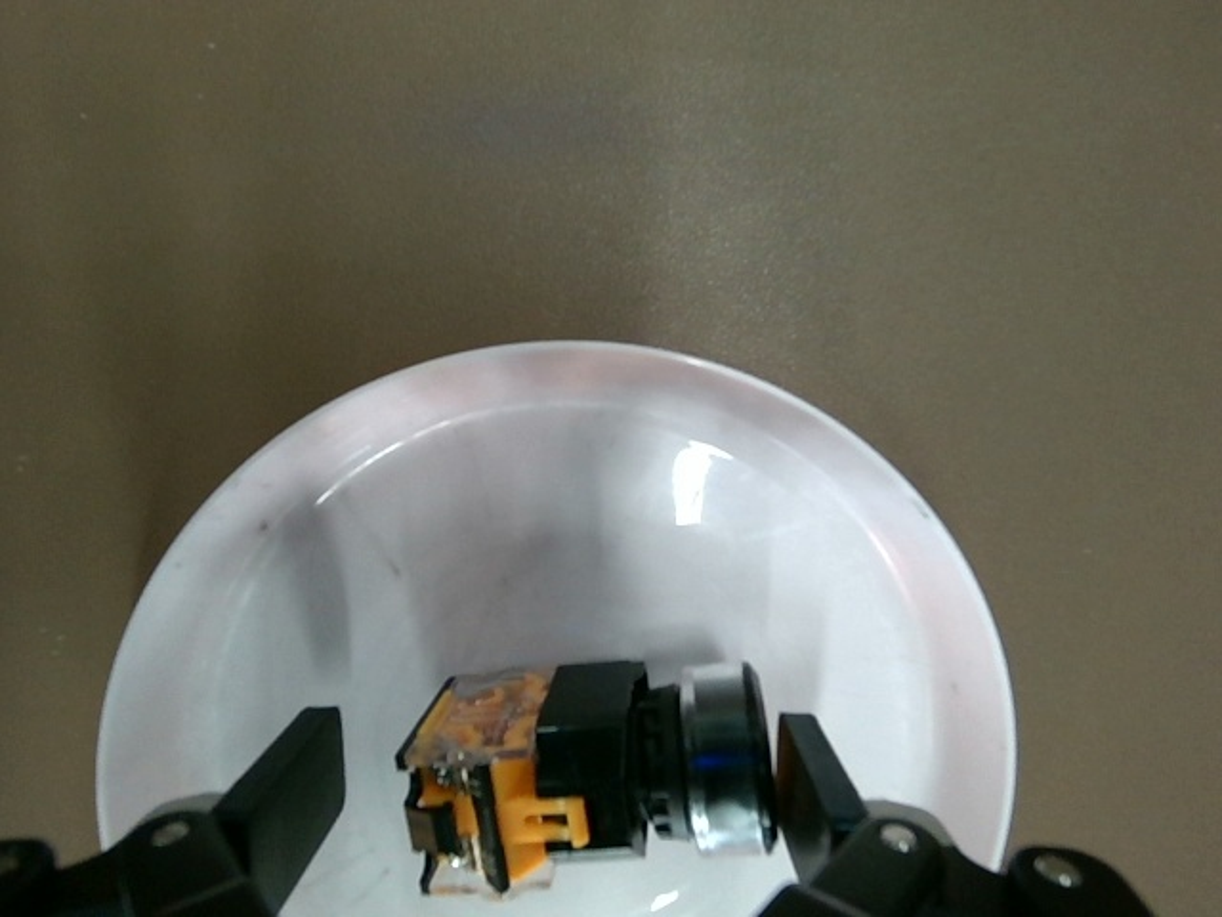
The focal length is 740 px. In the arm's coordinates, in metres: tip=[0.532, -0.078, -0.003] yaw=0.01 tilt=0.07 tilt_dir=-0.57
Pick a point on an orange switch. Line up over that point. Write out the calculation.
Orange switch: at (571, 774)
Spot straight below the gripper: (566, 730)
Gap right in the picture ≈ 0.000 m
Gap up in the picture ≈ 0.010 m, after correcting for the viewing angle (in raw pixels, the point is below the landing spot)
Picture right, in the arm's axes = (cos(yaw), sin(yaw)) = (cos(0.01), sin(0.01)) = (1.000, 0.010)
Picture up, in the arm's axes = (-sin(yaw), cos(yaw)) = (-0.010, 1.000)
Move = gap right · picture right + gap up · picture up = 0.000 · (1.000, 0.010) + 0.010 · (-0.010, 1.000) = (0.000, 0.010) m
Goal = tip + move = (0.532, -0.078) + (0.000, 0.010) = (0.532, -0.068) m
Distance to move = √(0.000² + 0.010²) = 0.010 m
Lined up already (within 0.02 m)? 0.010 < 0.02, so yes
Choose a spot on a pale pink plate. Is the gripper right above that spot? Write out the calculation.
Pale pink plate: at (571, 383)
Spot straight below the gripper: (566, 730)
Gap right in the picture ≈ 0.002 m
Gap up in the picture ≈ 0.077 m
Picture right, in the arm's axes = (cos(yaw), sin(yaw)) = (cos(0.01), sin(0.01)) = (1.000, 0.010)
Picture up, in the arm's axes = (-sin(yaw), cos(yaw)) = (-0.010, 1.000)
Move = gap right · picture right + gap up · picture up = 0.002 · (1.000, 0.010) + 0.077 · (-0.010, 1.000) = (0.001, 0.077) m
Goal = tip + move = (0.532, -0.078) + (0.001, 0.077) = (0.533, -0.001) m
Distance to move = √(0.001² + 0.077²) = 0.077 m
Lined up (within 0.02 m)? 0.077 ≥ 0.02, so no
